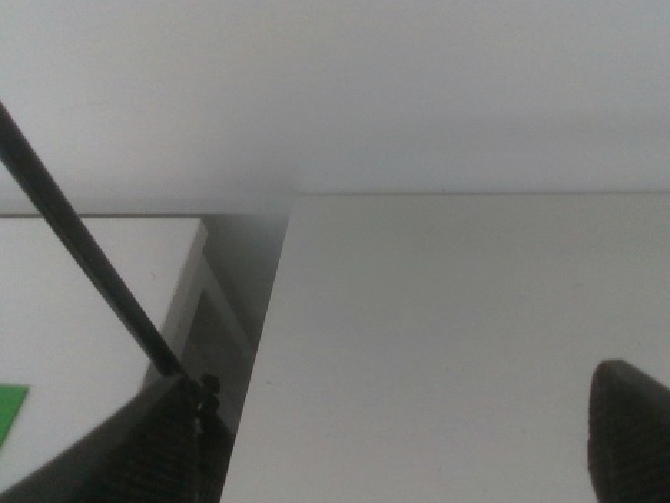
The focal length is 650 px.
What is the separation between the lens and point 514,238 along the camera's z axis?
1.999ft

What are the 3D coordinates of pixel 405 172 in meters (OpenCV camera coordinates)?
(0.071, -0.079, 0.647)

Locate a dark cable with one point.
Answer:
[47, 208]

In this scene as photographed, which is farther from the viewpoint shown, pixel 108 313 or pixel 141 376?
pixel 108 313

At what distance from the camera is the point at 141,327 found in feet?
1.781

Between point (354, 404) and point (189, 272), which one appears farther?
point (189, 272)

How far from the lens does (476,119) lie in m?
0.590

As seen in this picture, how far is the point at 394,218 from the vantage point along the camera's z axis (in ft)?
2.140

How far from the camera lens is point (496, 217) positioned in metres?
0.631

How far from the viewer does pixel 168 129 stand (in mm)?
654

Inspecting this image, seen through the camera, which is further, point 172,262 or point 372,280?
point 172,262

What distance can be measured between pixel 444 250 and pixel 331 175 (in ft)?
0.464

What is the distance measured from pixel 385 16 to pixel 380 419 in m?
0.326

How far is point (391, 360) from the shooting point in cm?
54.6

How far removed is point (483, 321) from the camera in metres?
0.556

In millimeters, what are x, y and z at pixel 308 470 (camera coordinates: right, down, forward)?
(-20, 167, 498)

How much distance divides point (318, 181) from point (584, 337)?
0.303 meters

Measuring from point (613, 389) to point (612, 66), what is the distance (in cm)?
50.1
